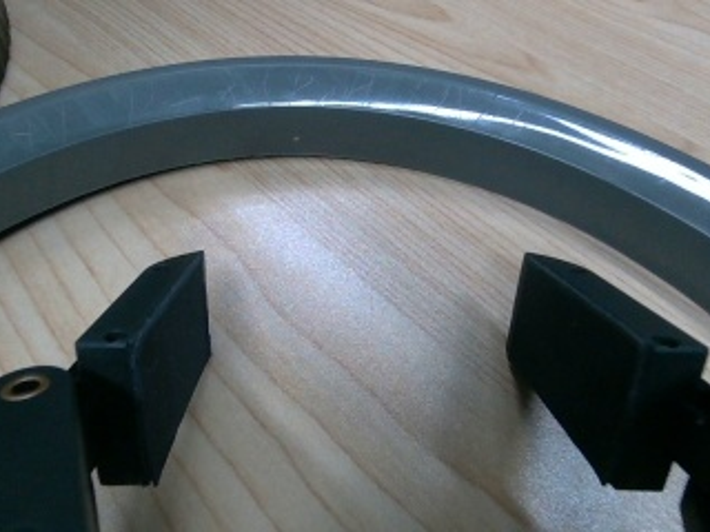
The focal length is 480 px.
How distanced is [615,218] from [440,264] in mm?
42

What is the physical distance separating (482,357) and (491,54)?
0.336 ft

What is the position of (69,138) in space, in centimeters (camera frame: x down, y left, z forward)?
(-3.0, 6.7, 10.6)

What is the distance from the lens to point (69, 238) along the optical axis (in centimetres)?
11.5

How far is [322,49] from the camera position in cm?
15.5

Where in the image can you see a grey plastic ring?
(309, 109)

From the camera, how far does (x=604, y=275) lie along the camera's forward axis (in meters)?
0.120

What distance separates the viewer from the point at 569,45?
0.532ft

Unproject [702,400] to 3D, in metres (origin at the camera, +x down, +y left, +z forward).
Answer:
(0.018, -0.045, 0.067)

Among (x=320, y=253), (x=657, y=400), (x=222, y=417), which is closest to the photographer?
(x=657, y=400)

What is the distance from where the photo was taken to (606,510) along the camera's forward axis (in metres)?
0.095

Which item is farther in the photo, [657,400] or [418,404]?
[418,404]

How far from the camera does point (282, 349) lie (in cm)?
10.5

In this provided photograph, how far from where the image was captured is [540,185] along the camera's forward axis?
4.84 inches

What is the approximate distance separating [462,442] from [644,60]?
0.449 ft

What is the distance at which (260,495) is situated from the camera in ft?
0.298

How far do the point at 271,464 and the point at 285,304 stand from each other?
1.36 inches

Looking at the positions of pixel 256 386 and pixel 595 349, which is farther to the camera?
pixel 256 386
